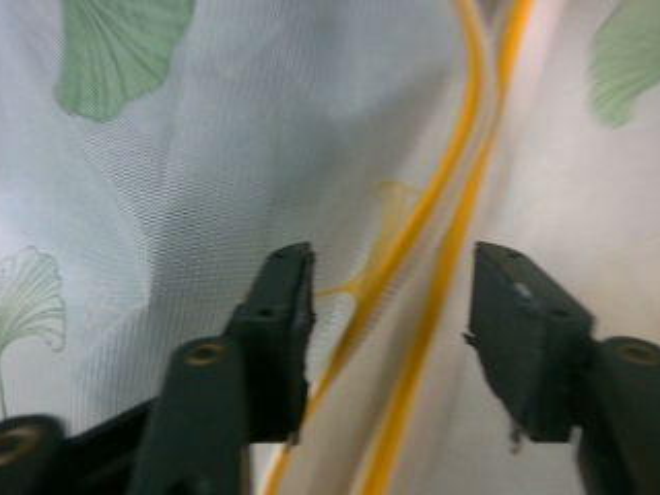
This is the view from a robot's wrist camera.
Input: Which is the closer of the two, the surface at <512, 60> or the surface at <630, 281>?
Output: surface at <630, 281>
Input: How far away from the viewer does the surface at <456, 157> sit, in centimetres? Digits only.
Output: 12.6
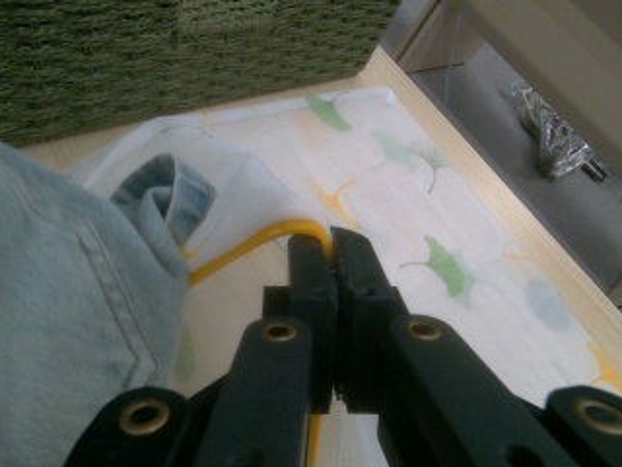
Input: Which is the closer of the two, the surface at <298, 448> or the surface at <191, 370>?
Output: surface at <298, 448>
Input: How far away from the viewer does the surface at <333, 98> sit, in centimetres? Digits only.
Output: 41.1
